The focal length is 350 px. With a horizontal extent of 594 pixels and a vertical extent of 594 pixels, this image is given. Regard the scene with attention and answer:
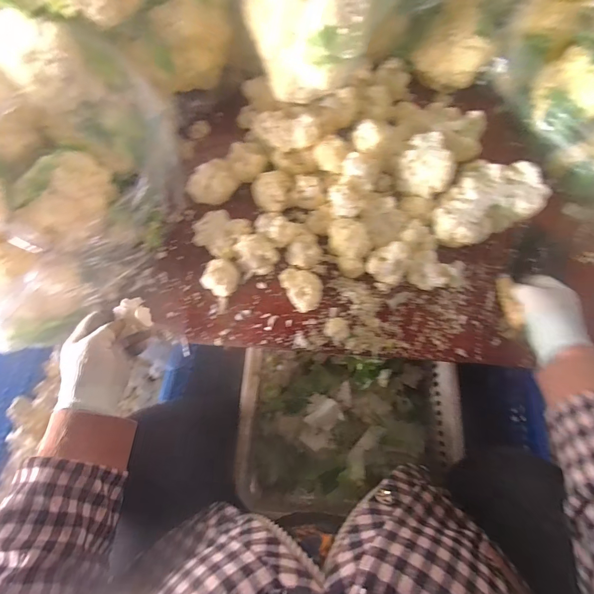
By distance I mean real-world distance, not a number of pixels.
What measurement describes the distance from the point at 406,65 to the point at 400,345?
0.530 metres

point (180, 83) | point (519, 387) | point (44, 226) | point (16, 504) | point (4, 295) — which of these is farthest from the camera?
point (519, 387)

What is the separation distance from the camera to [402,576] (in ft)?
0.798

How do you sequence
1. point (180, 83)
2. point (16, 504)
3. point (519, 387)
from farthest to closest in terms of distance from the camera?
1. point (519, 387)
2. point (180, 83)
3. point (16, 504)

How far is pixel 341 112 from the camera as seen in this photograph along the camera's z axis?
24.16 inches

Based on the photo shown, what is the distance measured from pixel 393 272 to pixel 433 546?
352mm

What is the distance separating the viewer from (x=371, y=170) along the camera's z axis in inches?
21.30

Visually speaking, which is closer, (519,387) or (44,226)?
(44,226)

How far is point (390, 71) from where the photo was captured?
0.652 meters

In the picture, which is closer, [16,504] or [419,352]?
[16,504]

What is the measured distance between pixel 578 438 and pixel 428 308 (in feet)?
0.821

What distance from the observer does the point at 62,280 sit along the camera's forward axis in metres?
0.491

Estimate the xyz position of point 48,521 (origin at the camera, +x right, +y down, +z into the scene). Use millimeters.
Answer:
(-212, 191, 295)

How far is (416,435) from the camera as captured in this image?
2.123ft

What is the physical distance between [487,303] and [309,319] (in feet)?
0.934

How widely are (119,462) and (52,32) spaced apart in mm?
515

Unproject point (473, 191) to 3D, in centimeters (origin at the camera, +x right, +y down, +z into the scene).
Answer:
(27.5, -16.4, 53.9)

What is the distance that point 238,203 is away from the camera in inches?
25.04

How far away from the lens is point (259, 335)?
54.7 centimetres

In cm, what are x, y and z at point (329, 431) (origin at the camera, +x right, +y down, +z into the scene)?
(5.6, 23.0, 59.4)

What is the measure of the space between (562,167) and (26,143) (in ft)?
2.861

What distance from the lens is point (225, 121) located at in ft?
2.319

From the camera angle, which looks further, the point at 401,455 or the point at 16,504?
the point at 401,455
